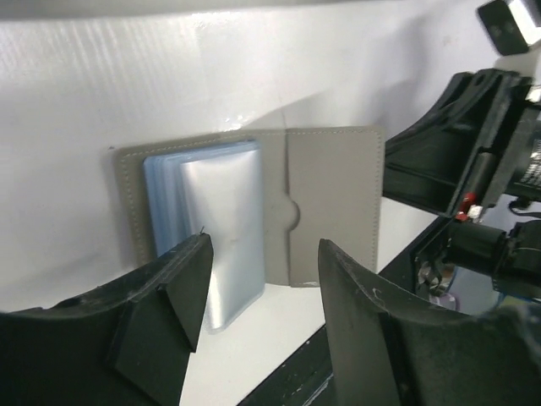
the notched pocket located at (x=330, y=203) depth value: 0.20 metres
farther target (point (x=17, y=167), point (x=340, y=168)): point (x=340, y=168)
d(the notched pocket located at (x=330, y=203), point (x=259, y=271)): 0.06 metres
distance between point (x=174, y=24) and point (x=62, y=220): 0.10 metres
